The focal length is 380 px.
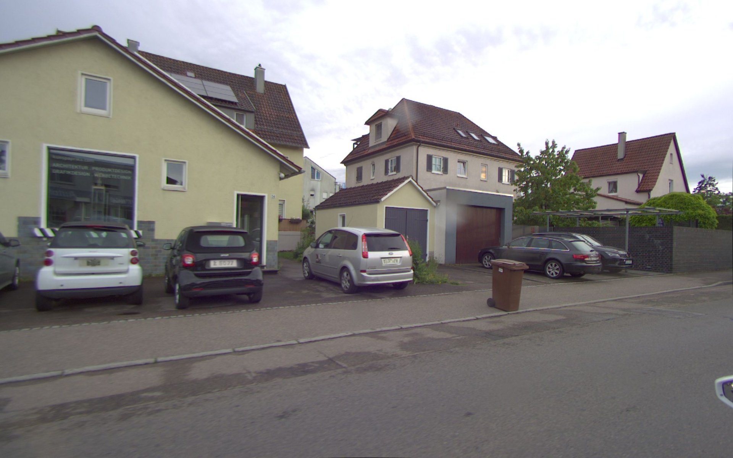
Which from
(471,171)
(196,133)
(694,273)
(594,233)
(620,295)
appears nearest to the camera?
(620,295)

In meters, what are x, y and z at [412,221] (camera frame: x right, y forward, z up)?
(1.85, 16.22, 0.44)

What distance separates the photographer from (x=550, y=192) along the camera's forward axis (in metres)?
23.5

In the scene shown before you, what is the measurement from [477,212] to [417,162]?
881 cm

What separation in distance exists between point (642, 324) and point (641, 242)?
1297 centimetres

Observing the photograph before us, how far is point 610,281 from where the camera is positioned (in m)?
12.5

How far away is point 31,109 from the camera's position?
9571mm

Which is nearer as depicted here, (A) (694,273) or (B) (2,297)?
(B) (2,297)

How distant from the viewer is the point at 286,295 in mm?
8561

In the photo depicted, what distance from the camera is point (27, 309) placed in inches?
257

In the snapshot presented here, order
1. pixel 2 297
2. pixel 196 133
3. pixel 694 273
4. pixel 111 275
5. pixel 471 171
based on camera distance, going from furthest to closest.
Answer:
pixel 471 171
pixel 694 273
pixel 196 133
pixel 2 297
pixel 111 275

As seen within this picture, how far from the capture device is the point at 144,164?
1092cm

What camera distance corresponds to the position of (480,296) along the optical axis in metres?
9.27

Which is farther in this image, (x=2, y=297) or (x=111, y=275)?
(x=2, y=297)

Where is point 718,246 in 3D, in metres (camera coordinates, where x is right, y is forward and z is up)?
(17.68, 19.03, -0.71)

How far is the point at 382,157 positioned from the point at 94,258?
915 inches

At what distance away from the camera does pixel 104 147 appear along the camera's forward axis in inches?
410

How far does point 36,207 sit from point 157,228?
2.77 m

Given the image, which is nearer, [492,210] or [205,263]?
[205,263]

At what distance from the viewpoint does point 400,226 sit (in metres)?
15.9

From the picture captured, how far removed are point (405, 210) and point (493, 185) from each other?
16.3 m

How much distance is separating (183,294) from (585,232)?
19151 mm

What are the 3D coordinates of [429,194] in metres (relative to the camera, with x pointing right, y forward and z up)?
(2.74, 17.01, 1.60)
